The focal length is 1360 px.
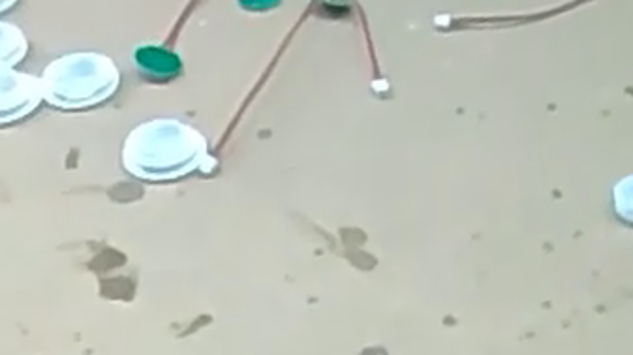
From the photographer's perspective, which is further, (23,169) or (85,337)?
(23,169)

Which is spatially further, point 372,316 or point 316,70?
point 316,70

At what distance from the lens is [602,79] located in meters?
0.40

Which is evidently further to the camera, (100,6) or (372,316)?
(100,6)

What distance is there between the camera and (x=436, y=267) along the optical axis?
1.160 ft

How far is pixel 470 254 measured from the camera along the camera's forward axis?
0.36 metres

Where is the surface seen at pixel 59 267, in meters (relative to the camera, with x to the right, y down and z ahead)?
(-0.067, 0.024, 0.369)

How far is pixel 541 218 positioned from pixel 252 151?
9.0 cm

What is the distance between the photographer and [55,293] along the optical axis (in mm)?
362

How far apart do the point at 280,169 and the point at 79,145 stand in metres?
0.06

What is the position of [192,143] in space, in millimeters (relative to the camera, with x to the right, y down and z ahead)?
(-35, -10, 396)

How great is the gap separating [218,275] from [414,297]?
0.172 feet

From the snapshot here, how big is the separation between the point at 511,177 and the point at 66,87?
14.0 centimetres

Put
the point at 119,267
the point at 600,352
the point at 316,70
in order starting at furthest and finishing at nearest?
the point at 316,70 → the point at 119,267 → the point at 600,352

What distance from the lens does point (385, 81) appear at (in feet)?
1.35

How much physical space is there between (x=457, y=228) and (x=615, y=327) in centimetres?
5.3

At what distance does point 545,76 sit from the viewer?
40.8 cm

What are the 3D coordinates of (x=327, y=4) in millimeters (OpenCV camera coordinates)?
(4, -56, 445)

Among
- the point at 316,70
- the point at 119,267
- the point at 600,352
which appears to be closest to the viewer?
the point at 600,352

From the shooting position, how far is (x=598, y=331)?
332 mm

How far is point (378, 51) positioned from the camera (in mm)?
426

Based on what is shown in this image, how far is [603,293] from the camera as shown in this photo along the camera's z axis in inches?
13.36
